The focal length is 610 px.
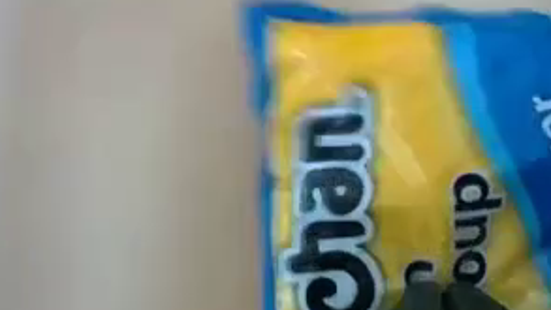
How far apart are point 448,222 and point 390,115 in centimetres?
2.4

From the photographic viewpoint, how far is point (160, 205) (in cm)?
13.1

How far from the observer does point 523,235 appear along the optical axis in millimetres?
114

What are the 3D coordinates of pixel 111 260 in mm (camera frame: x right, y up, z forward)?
(-33, -22, 131)

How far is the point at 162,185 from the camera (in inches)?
5.16

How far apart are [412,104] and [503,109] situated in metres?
0.018

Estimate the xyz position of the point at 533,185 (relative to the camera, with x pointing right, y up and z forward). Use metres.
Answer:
(0.051, -0.006, 0.114)

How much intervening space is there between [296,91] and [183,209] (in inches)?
1.33

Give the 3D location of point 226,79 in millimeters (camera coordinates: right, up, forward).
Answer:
(-9, 15, 131)

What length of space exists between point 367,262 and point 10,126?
0.259 ft

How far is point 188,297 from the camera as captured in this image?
127mm

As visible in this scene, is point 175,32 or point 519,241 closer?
point 519,241

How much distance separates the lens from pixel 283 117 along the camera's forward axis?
4.75 inches

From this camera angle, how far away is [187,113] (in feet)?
0.433

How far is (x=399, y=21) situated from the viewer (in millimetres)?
123

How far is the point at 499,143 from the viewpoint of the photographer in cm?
11.5

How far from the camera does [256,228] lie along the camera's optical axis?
128 mm

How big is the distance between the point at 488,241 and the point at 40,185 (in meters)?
0.092
